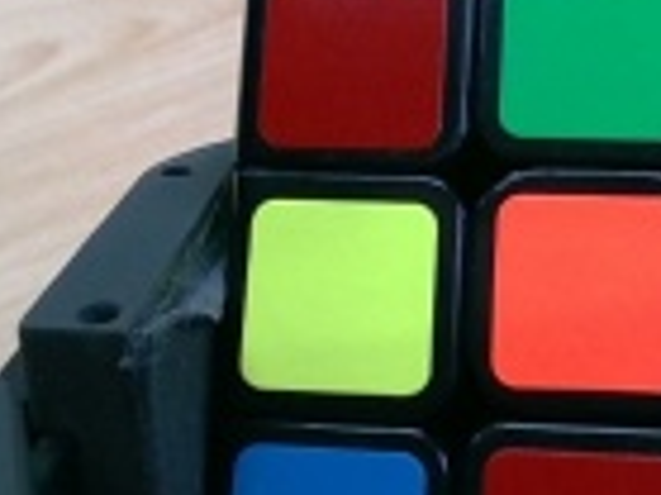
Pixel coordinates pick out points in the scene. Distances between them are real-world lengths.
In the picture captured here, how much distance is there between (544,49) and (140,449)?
0.153ft

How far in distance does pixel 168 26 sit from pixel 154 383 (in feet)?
0.952

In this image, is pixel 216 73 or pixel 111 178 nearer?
pixel 111 178

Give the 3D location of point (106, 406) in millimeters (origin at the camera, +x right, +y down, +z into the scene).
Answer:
(-15, 11, 75)

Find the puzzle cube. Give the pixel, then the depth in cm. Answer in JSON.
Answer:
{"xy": [601, 316], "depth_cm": 8.4}

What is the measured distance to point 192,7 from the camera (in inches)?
14.36

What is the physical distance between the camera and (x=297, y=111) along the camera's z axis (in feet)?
0.304

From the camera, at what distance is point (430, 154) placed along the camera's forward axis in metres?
0.089

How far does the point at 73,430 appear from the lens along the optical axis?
7.7cm

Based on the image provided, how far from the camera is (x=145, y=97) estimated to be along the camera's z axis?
1.051 feet

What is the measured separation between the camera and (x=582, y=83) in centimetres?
8.7

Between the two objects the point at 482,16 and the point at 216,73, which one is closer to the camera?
the point at 482,16

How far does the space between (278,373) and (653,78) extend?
0.041 metres

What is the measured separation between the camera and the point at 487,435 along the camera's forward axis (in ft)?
0.280

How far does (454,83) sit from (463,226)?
13 millimetres

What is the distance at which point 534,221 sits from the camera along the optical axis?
87 millimetres

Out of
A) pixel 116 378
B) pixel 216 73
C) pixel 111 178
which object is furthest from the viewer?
pixel 216 73

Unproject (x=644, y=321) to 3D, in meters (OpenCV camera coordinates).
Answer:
(0.026, 0.006, 0.083)
